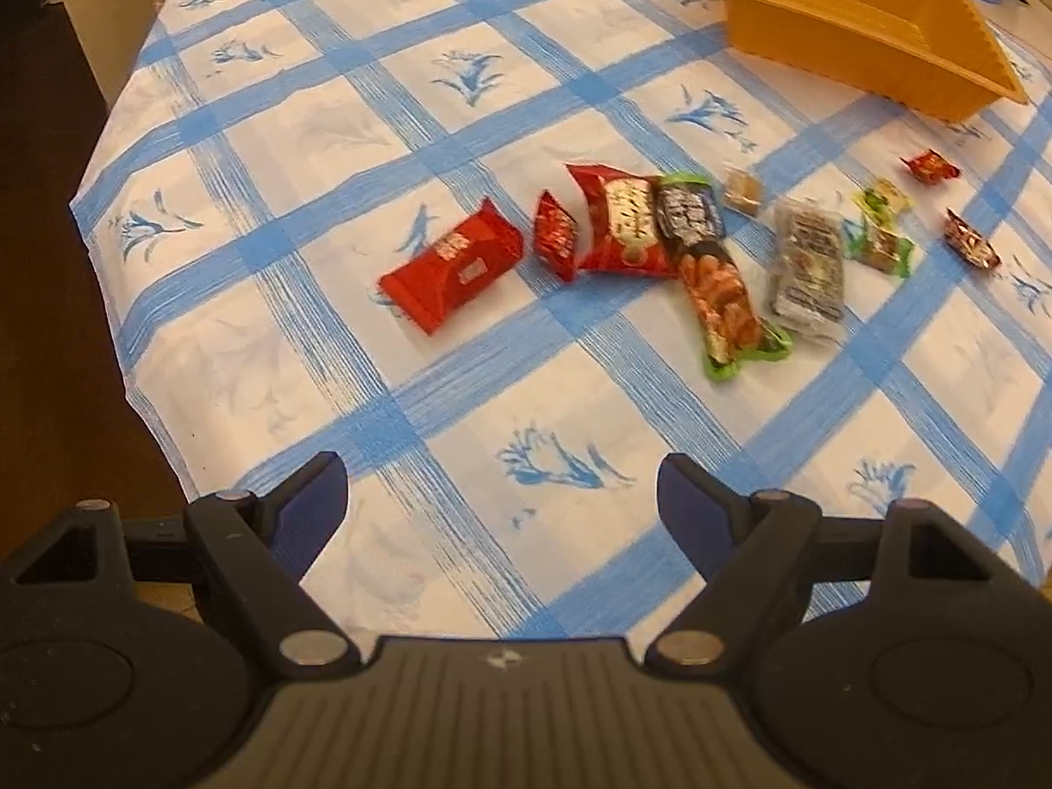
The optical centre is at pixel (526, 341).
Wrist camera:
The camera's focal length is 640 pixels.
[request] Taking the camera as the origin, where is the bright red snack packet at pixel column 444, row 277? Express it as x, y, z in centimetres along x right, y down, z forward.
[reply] [-2.7, -1.3, 28.9]
